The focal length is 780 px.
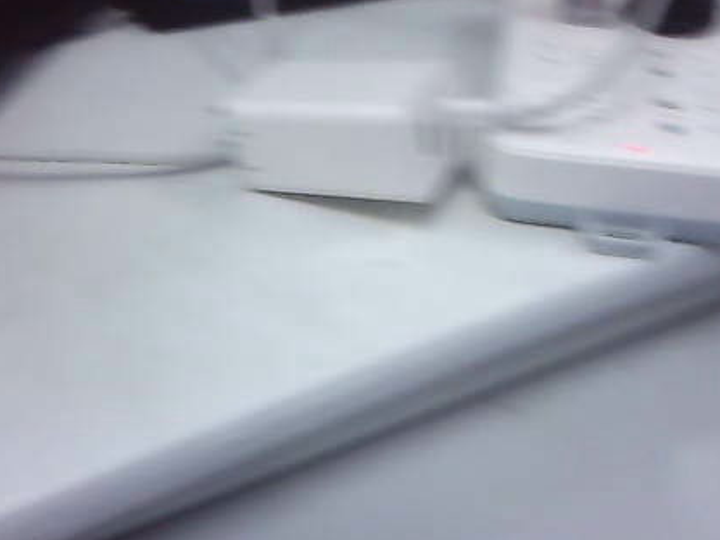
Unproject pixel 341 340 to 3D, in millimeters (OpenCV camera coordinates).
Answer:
(-5, 19, 210)

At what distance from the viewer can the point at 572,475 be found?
0.767 ft

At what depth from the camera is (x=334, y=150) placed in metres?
0.243

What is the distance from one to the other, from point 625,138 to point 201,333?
13.8 cm

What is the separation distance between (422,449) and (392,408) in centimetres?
2.7

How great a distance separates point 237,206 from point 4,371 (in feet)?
0.286

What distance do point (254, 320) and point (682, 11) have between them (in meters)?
0.208

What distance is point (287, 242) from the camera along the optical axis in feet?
0.793

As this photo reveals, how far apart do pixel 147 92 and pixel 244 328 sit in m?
0.143

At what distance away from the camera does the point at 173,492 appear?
189 millimetres

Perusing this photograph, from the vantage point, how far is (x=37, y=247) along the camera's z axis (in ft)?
0.789

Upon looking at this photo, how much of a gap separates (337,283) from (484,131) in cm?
7.0

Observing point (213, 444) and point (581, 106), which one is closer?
point (213, 444)

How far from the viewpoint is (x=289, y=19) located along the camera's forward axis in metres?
0.371

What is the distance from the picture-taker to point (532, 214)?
0.245 m

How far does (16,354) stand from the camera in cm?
20.7

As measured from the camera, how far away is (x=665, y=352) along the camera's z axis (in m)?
0.272

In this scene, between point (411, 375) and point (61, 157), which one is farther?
point (61, 157)

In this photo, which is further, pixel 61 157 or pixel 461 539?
pixel 61 157

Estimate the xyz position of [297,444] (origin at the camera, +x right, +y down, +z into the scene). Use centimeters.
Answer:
(-1.7, 4.7, 20.9)

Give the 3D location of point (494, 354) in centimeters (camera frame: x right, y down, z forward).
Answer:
(3.8, 2.4, 22.1)
